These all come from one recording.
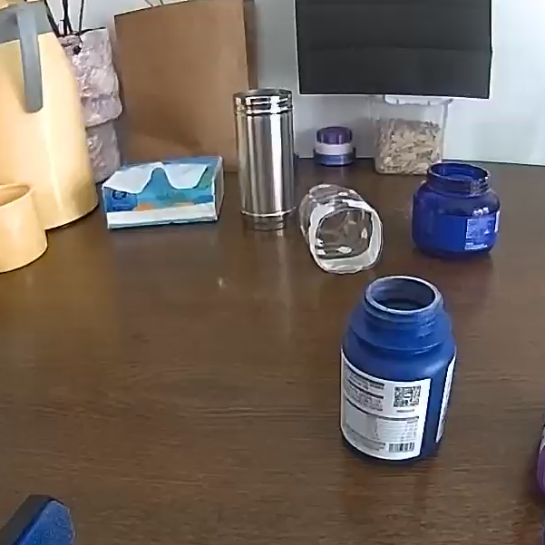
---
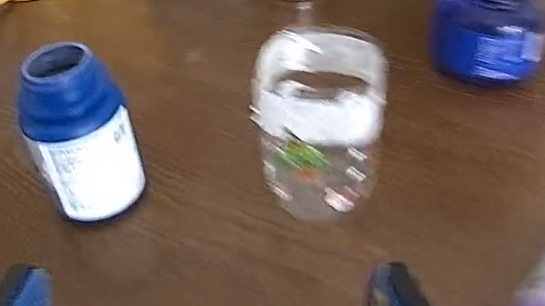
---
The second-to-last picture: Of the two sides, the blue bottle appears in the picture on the right.
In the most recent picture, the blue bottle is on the left.
